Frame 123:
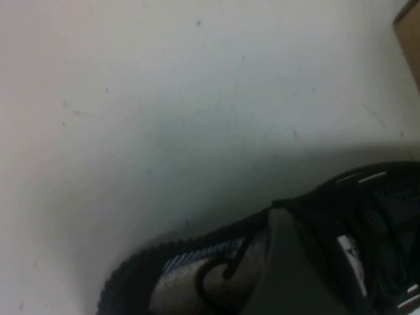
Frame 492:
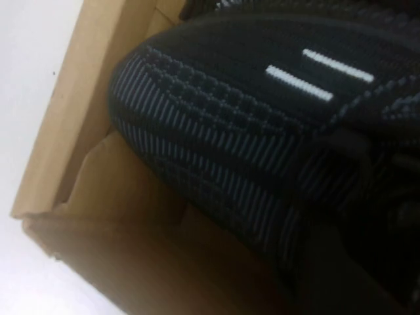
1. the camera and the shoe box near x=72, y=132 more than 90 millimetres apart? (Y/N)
Y
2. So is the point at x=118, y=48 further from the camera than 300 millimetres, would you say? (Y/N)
N
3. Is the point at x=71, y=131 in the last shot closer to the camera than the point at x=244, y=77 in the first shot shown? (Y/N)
Y
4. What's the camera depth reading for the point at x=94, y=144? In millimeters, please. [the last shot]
203
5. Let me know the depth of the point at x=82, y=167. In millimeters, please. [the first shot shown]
277
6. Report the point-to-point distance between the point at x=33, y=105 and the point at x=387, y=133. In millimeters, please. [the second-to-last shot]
271
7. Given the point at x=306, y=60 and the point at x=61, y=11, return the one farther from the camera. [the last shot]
point at x=61, y=11
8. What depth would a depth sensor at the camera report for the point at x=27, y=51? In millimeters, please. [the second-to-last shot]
298
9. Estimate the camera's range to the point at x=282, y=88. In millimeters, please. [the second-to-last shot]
316
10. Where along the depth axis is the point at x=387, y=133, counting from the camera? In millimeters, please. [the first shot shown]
316
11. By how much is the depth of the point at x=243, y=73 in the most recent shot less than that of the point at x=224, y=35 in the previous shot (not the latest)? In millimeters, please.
179
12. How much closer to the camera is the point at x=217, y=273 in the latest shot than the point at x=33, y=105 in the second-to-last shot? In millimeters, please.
64
